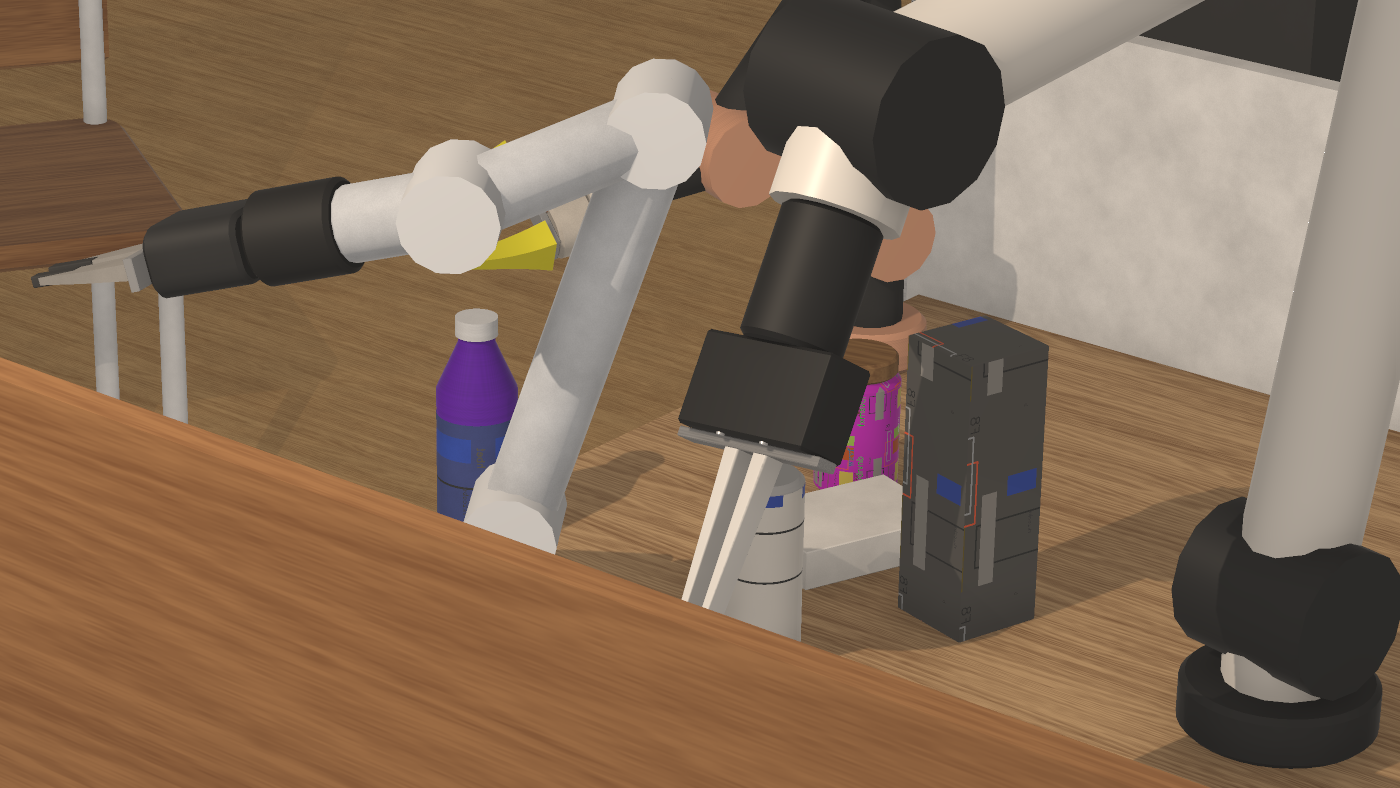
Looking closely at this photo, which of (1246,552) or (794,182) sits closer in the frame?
(794,182)

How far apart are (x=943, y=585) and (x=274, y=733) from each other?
82.1 centimetres

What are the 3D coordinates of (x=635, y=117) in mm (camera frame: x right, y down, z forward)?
(-38, -162, 2274)

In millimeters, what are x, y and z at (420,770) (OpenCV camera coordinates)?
(-132, 177, 1825)

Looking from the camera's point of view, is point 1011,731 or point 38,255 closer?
point 1011,731

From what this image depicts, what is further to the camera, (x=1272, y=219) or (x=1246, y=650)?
(x=1272, y=219)

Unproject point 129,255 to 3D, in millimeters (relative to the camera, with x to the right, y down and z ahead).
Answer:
(-347, -84, 2357)

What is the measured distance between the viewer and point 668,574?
2709 mm

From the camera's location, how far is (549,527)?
2.379 metres

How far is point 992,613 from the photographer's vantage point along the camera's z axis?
8.613 feet

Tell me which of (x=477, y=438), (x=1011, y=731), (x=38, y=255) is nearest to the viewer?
(x=1011, y=731)

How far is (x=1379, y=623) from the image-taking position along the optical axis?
2.460 m

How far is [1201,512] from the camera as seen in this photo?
2.821 meters

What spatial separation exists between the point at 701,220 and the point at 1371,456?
332.3cm

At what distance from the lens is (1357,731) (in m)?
2.461

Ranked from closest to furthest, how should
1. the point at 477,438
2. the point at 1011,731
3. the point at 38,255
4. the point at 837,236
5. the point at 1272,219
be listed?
the point at 1011,731 < the point at 837,236 < the point at 477,438 < the point at 1272,219 < the point at 38,255

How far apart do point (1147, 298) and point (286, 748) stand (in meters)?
1.341

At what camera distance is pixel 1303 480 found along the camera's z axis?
2.423 metres

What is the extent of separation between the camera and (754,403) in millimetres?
2134

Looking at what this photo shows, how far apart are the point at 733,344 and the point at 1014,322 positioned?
3.394ft

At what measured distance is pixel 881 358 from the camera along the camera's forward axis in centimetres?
279.8

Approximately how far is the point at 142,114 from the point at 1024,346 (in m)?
3.738

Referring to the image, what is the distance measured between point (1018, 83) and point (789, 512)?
1.467 feet
